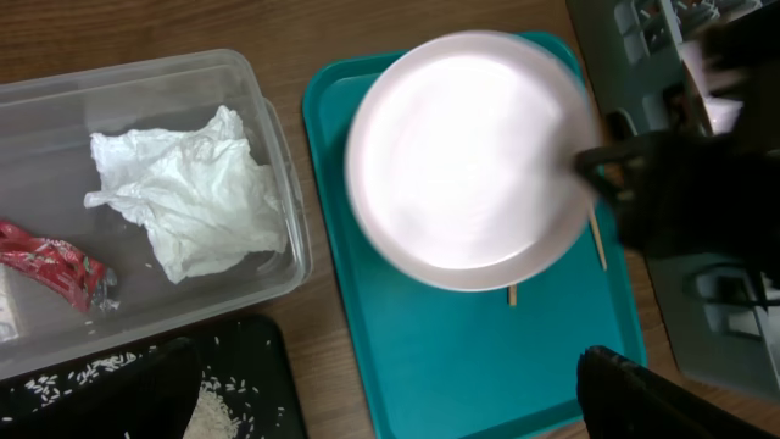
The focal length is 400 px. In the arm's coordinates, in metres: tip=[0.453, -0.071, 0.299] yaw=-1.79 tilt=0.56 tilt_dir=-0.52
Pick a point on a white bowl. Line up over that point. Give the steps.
White bowl: at (475, 123)
Where the gripper would land: (334, 278)
Offset right in the picture ≈ 0.105 m
Offset up in the picture ≈ 0.128 m
Picture right, in the arm's axes = (cos(yaw), sin(yaw)) = (cos(-1.79), sin(-1.79)) = (-0.217, -0.976)
Picture up, in the arm's axes = (-sin(yaw), cos(yaw)) = (0.976, -0.217)
Move = offset right * picture right + offset up * picture up = 0.105 * (-0.217, -0.976) + 0.128 * (0.976, -0.217) = (0.102, -0.130) m
New position = tip + move = (0.453, -0.071) + (0.102, -0.130) = (0.555, -0.201) m
Distance to move = sqrt(0.102^2 + (-0.130)^2) = 0.165 m
Lined up to begin with (within 0.02 m)? 0.165 >= 0.02, so no
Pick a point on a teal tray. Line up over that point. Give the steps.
Teal tray: at (467, 360)
Where the gripper would land: (334, 278)
Offset right in the picture ≈ 0.137 m
Offset up in the picture ≈ -0.085 m
Picture right, in the arm's axes = (cos(yaw), sin(yaw)) = (cos(-1.79), sin(-1.79)) = (-0.217, -0.976)
Picture up, in the arm's axes = (-sin(yaw), cos(yaw)) = (0.976, -0.217)
Move = offset right * picture right + offset up * picture up = 0.137 * (-0.217, -0.976) + (-0.085) * (0.976, -0.217) = (-0.113, -0.115) m
New position = tip + move = (0.453, -0.071) + (-0.113, -0.115) = (0.340, -0.186) m
Distance to move = sqrt((-0.113)^2 + (-0.115)^2) = 0.161 m
Lined up to begin with (within 0.02 m)? 0.161 >= 0.02, so no
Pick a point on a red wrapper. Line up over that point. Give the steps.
Red wrapper: at (53, 262)
Where the gripper would land: (334, 278)
Offset right in the picture ≈ -0.232 m
Offset up in the picture ≈ 0.015 m
Picture right, in the arm's axes = (cos(yaw), sin(yaw)) = (cos(-1.79), sin(-1.79)) = (-0.217, -0.976)
Picture up, in the arm's axes = (-sin(yaw), cos(yaw)) = (0.976, -0.217)
Move = offset right * picture right + offset up * picture up = -0.232 * (-0.217, -0.976) + 0.015 * (0.976, -0.217) = (0.065, 0.223) m
New position = tip + move = (0.453, -0.071) + (0.065, 0.223) = (0.518, 0.152) m
Distance to move = sqrt(0.065^2 + 0.223^2) = 0.232 m
Lined up to begin with (within 0.02 m)? 0.232 >= 0.02, so no
